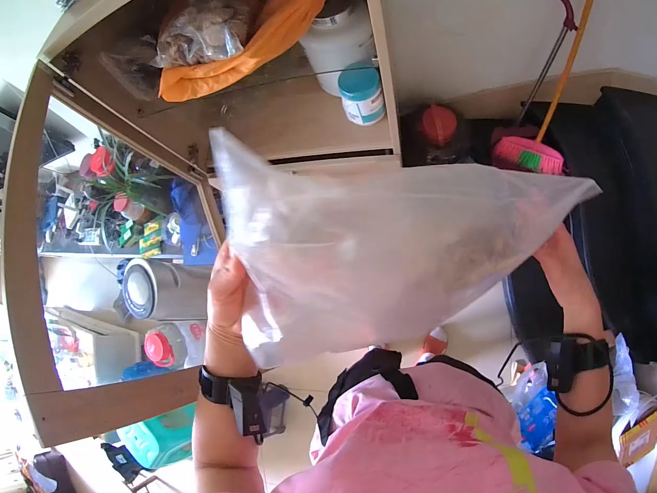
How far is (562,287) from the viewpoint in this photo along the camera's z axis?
0.339m

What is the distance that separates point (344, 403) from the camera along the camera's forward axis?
0.515m

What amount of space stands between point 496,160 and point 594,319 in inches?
44.83

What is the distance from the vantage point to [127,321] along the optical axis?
1.929 m

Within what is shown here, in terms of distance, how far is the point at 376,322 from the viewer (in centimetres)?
37.4

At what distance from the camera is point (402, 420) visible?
354mm

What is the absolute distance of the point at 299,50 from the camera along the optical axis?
82.7 cm

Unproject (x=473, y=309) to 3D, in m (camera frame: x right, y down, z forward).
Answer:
(0.685, 0.313, 1.416)

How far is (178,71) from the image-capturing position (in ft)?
1.587

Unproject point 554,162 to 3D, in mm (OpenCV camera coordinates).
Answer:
(1054, -383, 1204)

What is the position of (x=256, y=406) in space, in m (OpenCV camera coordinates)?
(-0.078, 0.168, 0.304)

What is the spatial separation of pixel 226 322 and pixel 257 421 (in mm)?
112

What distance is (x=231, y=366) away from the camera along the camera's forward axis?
0.330 m

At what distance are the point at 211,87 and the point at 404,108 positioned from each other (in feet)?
2.787

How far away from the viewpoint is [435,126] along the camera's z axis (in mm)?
1085

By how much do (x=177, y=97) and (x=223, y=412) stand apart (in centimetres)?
52.9
